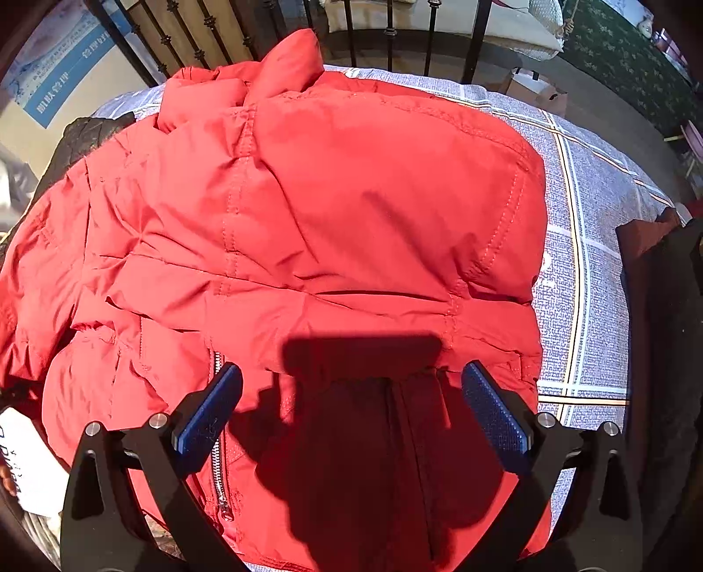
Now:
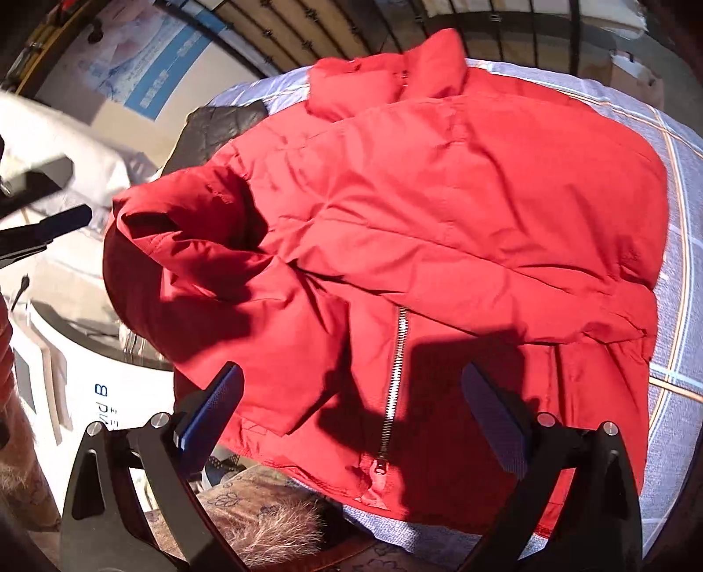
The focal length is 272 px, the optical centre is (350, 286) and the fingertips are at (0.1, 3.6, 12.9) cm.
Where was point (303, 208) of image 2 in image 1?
[121, 245]
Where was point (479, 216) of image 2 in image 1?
[265, 242]
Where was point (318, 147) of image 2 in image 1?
[129, 177]
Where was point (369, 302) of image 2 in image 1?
[181, 339]
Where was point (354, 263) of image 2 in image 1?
[150, 302]
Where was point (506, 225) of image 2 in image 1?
[296, 249]
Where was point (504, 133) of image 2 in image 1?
[293, 140]
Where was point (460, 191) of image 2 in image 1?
[243, 216]
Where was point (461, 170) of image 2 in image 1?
[245, 190]
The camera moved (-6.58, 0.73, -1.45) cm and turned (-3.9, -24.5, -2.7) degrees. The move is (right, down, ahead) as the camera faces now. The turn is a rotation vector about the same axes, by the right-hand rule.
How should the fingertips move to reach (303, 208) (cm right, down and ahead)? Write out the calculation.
Match in image 1: (121, 245)
Lens distortion: too large to triangulate
Estimated depth ≈ 25.1 cm
Right of the camera ≈ -4.5 cm
Down from the camera ≈ -7.4 cm
From the fingertips = (right, down, depth) - fingertips = (-4.5, -7.4, 25.1) - (0.1, 3.6, 12.9) = (-4.6, -11.0, 12.2) cm
Is that point where the fingertips would close? no
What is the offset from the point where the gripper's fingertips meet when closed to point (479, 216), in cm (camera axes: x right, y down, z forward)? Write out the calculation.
Match in image 1: (265, 242)
Lens distortion: too large to triangulate
Estimated depth ≈ 16.2 cm
Right of the camera ≈ 8.6 cm
Down from the camera ≈ -4.6 cm
From the fingertips = (right, down, depth) - fingertips = (8.6, -4.6, 16.2) - (0.1, 3.6, 12.9) = (8.5, -8.2, 3.3) cm
Is that point where the fingertips would close? no
